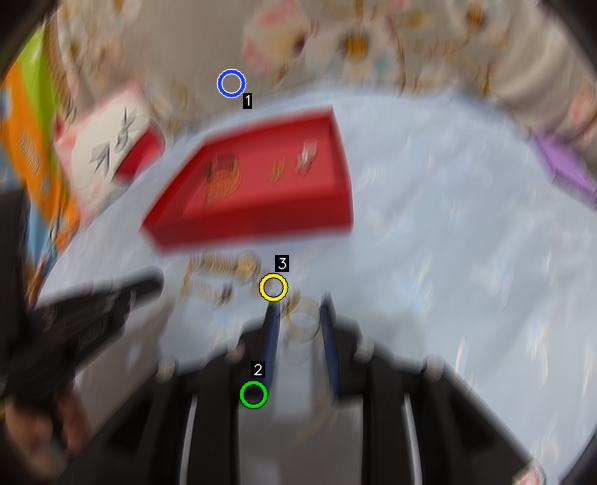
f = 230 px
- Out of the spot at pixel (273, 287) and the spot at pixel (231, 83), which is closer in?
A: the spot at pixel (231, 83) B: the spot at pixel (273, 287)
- B
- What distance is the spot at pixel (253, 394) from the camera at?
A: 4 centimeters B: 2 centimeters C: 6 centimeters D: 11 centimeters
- C
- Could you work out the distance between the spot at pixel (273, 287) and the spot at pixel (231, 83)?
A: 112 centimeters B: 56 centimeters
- B
